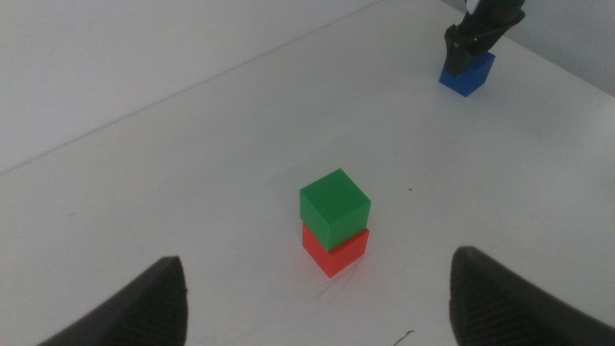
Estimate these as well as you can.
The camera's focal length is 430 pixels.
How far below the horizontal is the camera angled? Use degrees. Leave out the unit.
51

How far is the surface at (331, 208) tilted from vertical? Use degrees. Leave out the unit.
87

